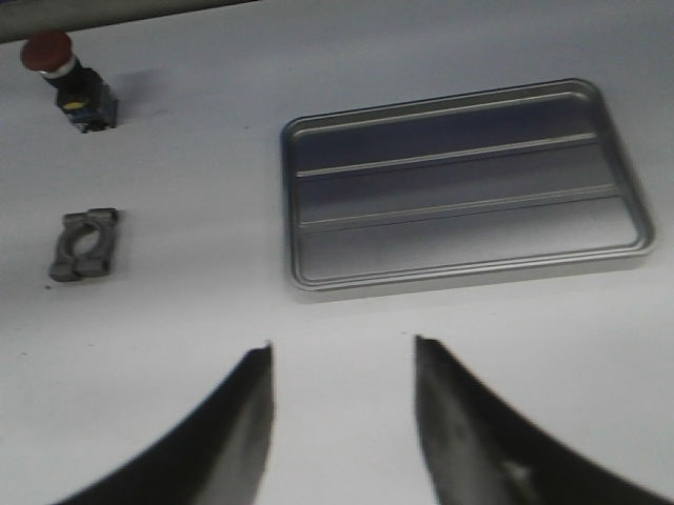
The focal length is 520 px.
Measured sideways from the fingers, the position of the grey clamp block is 7.5 inches left.
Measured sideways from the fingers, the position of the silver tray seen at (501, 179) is 4.4 inches right.
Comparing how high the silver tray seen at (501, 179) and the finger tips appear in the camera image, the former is higher.
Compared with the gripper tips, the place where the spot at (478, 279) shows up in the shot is higher.
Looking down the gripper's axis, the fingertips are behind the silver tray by 10.2 inches.
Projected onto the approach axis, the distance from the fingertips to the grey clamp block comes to 9.4 inches.
